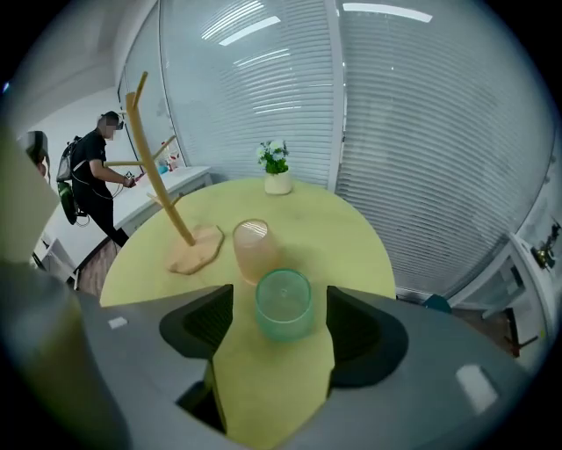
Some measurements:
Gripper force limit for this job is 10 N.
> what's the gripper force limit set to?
10 N
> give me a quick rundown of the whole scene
A gripper is over a round yellow-green table with a green cup between its jaws and a pinkish-orange cup just behind it. A wooden stand with branches and a small potted plant are also on the table. Behind are windows with closed blinds, and a person in dark clothes wearing a backpack stands at a white counter on the left.
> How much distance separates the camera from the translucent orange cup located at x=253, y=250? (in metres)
0.168 m
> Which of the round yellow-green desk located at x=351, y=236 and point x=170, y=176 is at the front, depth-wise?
the round yellow-green desk located at x=351, y=236
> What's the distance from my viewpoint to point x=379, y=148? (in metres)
0.353 m
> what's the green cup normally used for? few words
Holding drinks
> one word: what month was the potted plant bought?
Unknown
